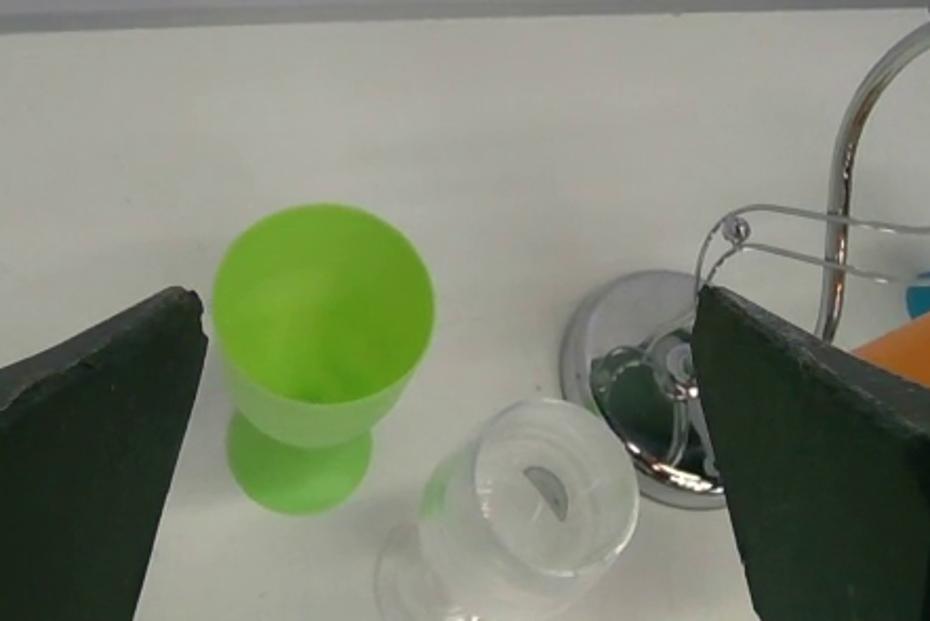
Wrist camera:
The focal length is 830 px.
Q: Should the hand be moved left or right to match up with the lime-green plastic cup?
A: left
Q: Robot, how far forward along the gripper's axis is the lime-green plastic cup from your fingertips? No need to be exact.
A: 12cm
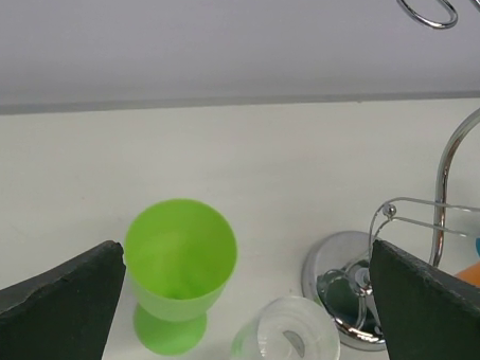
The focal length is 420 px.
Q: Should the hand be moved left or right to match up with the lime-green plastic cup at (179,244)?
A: left
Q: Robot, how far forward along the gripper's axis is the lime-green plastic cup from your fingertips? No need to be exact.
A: 12cm
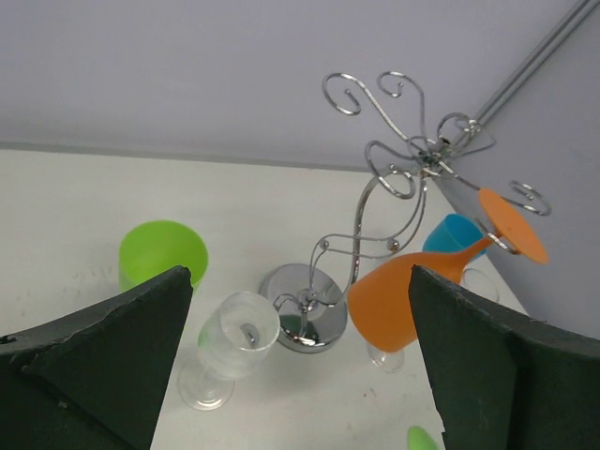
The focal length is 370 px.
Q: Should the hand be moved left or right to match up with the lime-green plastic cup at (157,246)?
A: left
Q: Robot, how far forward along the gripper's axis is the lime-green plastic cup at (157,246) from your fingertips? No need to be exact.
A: 15cm
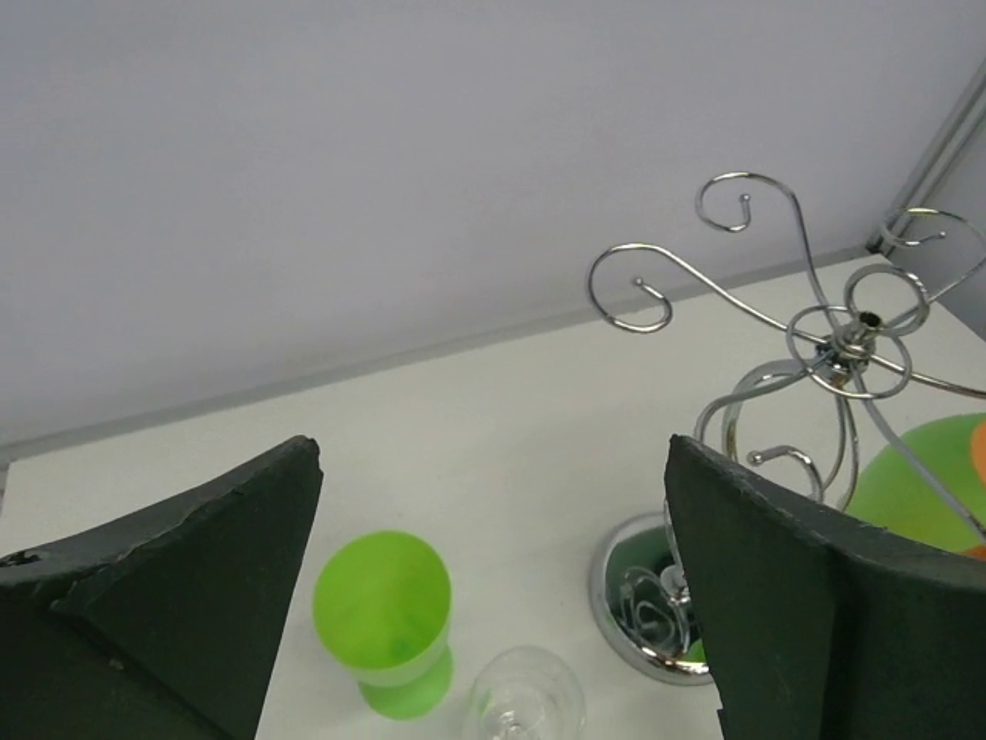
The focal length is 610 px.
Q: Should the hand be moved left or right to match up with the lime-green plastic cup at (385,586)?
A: left
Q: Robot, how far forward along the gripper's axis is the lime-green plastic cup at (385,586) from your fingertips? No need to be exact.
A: 7cm
